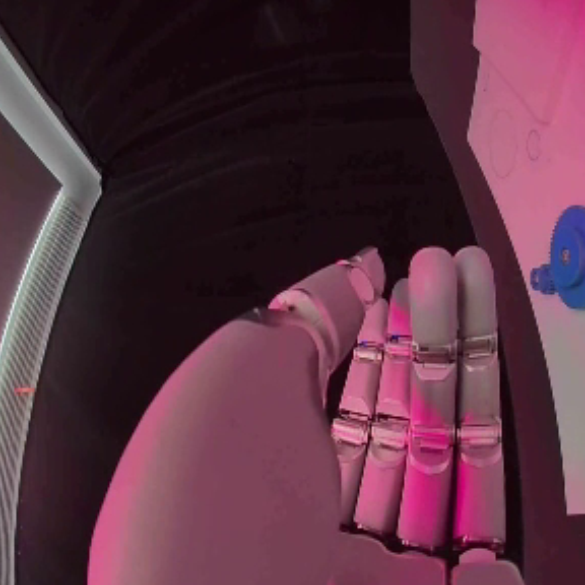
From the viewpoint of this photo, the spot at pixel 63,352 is 40.6 in away.
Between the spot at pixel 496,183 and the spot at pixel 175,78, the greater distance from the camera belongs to the spot at pixel 175,78.
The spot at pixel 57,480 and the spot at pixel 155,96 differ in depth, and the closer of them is the spot at pixel 57,480.
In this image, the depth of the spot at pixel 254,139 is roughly 44.4 in.
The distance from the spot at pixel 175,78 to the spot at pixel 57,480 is 64.0 in.
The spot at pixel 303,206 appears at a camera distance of 35.0 in.
